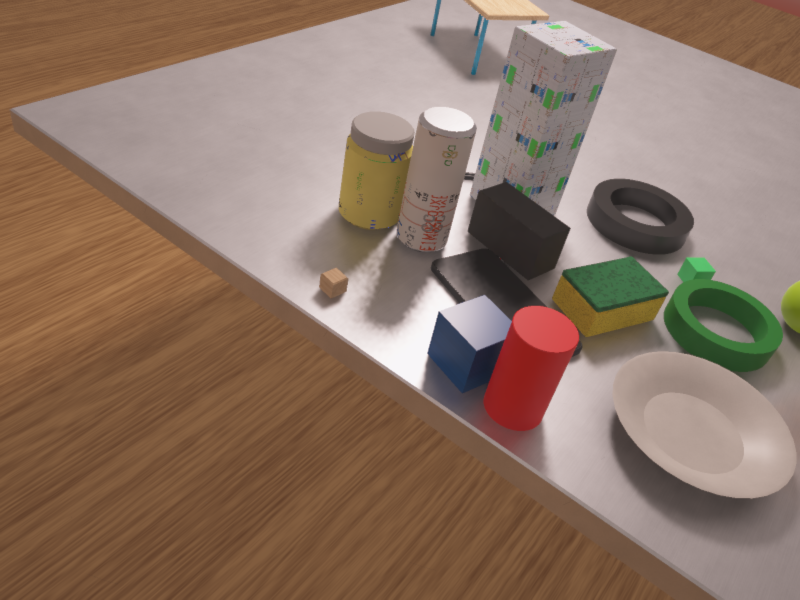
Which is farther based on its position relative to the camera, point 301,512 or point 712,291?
point 301,512

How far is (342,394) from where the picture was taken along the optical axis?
55.13 inches

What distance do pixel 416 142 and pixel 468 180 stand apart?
19.5 centimetres

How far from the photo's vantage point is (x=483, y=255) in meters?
0.693

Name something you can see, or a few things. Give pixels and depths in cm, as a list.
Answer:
- block (333, 283): 60.9 cm
- plate (704, 424): 57.4 cm

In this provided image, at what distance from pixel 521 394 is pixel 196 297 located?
1160 mm

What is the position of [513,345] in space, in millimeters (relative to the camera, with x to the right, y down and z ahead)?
(81, 33, 500)

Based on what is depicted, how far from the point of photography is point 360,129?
649mm

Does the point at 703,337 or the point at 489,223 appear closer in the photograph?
the point at 703,337

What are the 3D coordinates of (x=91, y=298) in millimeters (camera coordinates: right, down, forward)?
(-655, -3, 1485)

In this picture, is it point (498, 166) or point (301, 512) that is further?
point (301, 512)

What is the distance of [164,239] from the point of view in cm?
167.0

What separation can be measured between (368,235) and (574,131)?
234mm

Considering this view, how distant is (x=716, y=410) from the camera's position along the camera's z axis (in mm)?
589

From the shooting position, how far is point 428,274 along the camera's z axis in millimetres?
669

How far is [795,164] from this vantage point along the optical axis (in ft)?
3.283

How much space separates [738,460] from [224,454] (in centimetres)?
92.1

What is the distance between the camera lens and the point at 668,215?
80.6 centimetres
